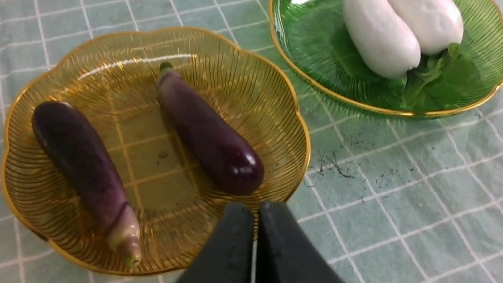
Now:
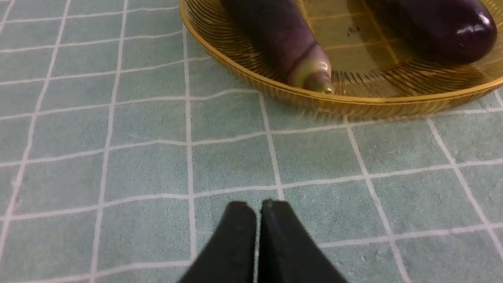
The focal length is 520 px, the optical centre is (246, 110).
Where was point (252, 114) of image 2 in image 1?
[78, 271]
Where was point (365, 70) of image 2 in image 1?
[171, 203]
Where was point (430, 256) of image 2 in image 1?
out of view
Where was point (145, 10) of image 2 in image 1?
out of view
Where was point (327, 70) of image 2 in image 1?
[135, 233]
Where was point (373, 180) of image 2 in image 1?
out of view
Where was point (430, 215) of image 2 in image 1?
out of view
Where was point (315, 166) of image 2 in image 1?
out of view
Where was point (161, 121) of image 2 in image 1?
out of view
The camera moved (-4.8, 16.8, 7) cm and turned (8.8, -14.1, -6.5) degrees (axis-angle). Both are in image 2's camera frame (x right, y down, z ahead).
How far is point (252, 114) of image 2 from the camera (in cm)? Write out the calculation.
Same point in image 1: (78, 271)
Lens distortion: small
Without the rotation = (78, 271) rotated by (-8.8, 14.1, 6.5) degrees = (184, 339)
Parallax in y = 339 − 114 = 225 px
Pixels from centre = 339 − 110 = 229 px
Depth = (focal length × move down − pixels from centre × move ahead) / parallax = (520 × 16.8 − 229 × 7) / 225 = (8736 − 1603) / 225 = 7133 / 225 = 31.7 cm
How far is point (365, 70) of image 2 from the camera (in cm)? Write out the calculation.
Same point in image 1: (171, 203)
Lens distortion: small
Without the rotation = (171, 203) rotated by (-8.8, 14.1, 6.5) degrees = (284, 285)
Parallax in y = 285 − 70 = 215 px
Pixels from centre = 285 − 110 = 175 px
Depth = (focal length × move down − pixels from centre × move ahead) / parallax = (520 × 16.8 − 175 × 7) / 215 = (8736 − 1225) / 215 = 7511 / 215 = 34.9 cm
